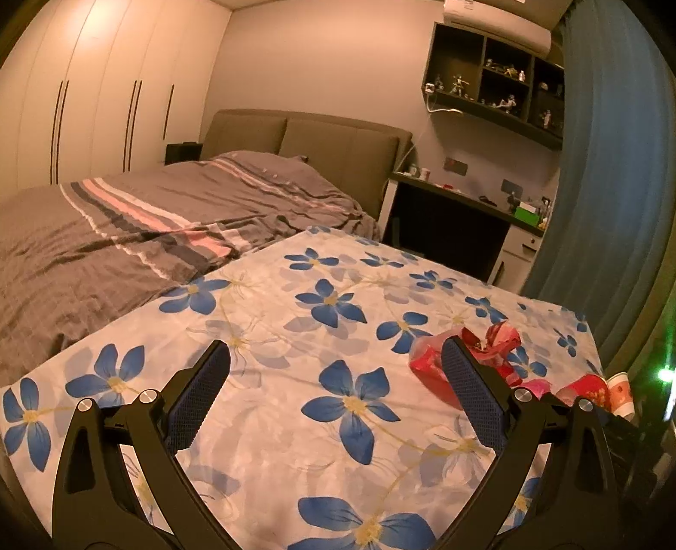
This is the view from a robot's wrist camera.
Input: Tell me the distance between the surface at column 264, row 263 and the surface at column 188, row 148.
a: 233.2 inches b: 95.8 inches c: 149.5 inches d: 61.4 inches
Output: b
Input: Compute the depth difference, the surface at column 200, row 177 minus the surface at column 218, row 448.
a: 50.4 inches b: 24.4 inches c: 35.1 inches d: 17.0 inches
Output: a
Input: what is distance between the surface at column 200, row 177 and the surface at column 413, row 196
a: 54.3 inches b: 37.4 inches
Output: a
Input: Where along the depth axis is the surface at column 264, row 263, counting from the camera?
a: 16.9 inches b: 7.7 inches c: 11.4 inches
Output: a
